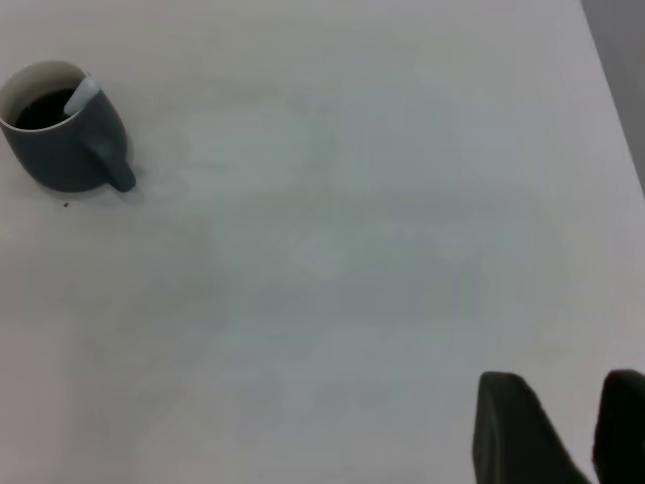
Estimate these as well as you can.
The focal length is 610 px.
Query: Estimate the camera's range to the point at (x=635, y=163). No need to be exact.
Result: 24 inches
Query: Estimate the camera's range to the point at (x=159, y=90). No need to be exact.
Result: 24 inches
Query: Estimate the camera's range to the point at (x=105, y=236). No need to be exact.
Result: 21 inches
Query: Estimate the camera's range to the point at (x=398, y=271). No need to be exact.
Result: 21 inches
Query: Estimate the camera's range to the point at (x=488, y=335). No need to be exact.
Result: 20 inches
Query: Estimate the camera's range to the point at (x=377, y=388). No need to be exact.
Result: 19 inches
